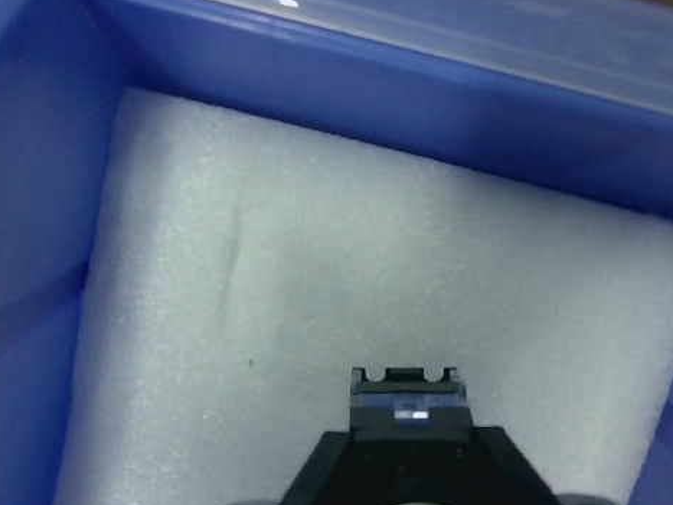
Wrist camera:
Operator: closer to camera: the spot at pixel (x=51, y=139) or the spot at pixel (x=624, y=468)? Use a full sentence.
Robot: Comparing the spot at pixel (x=51, y=139) with the spot at pixel (x=624, y=468), the nearer to the camera is the spot at pixel (x=51, y=139).
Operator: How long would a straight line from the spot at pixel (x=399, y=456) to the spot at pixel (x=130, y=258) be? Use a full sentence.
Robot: The distance separating the spot at pixel (x=399, y=456) and the spot at pixel (x=130, y=258) is roughly 9.7 centimetres.
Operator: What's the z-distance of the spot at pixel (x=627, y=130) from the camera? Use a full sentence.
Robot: In camera coordinates, the spot at pixel (x=627, y=130) has a depth of 15.1 centimetres.
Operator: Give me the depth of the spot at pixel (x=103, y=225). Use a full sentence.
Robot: The camera sees the spot at pixel (x=103, y=225) at a depth of 18.9 centimetres.
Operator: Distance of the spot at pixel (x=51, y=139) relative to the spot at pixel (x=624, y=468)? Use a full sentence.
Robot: The spot at pixel (x=51, y=139) lies at a distance from the spot at pixel (x=624, y=468) of about 18.2 centimetres.
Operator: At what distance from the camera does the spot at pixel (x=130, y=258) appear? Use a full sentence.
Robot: From where the picture was taken, the spot at pixel (x=130, y=258) is about 19.0 centimetres away.
